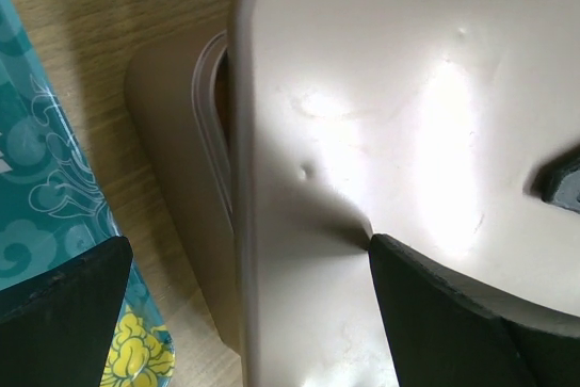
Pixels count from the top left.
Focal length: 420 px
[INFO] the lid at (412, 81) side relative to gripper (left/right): Right
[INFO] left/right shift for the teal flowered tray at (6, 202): Left by 9cm
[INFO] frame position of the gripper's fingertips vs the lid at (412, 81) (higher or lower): Lower
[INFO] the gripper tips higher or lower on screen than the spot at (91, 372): Higher
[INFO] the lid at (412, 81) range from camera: 14cm
